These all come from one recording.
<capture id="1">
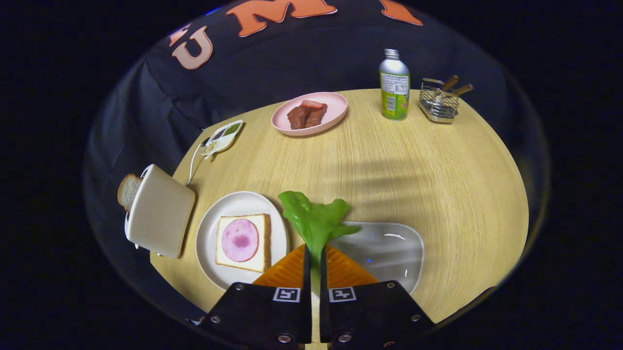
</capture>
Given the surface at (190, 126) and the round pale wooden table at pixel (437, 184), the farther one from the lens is the surface at (190, 126).
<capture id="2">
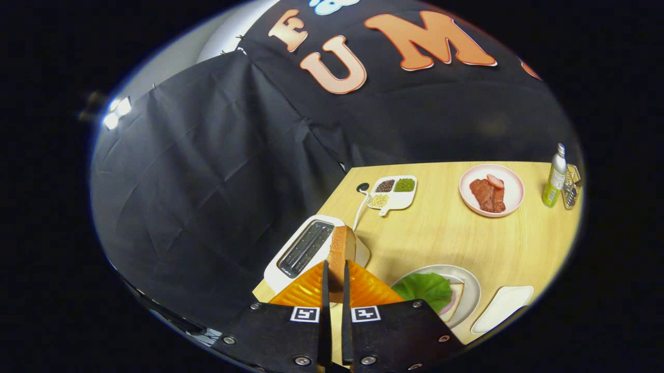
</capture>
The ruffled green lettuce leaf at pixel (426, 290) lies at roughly 24 centimetres from the camera.
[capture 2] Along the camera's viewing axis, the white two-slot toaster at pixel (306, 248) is 32 centimetres out.
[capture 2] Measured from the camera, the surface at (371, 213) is 54 centimetres away.
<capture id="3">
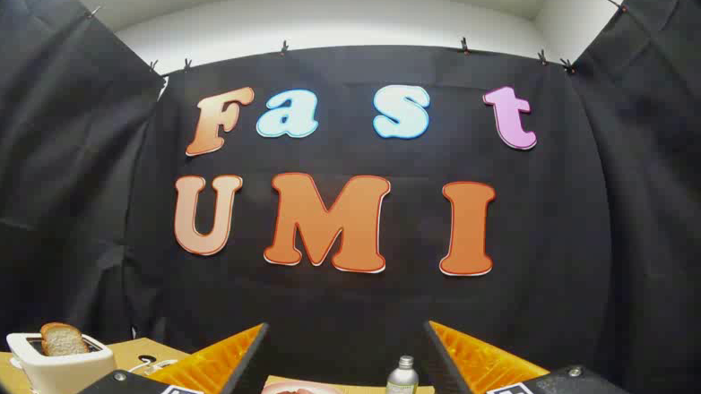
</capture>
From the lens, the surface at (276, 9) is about 149 centimetres away.
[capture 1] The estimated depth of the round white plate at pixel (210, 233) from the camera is 24 centimetres.
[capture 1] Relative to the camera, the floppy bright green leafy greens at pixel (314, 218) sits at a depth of 16 centimetres.
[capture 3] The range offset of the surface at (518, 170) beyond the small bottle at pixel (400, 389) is 38 centimetres.
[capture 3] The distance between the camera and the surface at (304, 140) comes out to 95 centimetres.
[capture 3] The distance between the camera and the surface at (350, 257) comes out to 80 centimetres.
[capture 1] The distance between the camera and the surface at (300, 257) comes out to 12 centimetres.
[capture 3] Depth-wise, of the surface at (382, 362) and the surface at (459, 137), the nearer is the surface at (382, 362).
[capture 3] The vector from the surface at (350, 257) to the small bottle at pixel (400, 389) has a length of 45 centimetres.
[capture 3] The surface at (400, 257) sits 78 centimetres from the camera.
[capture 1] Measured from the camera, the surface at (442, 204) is 18 centimetres away.
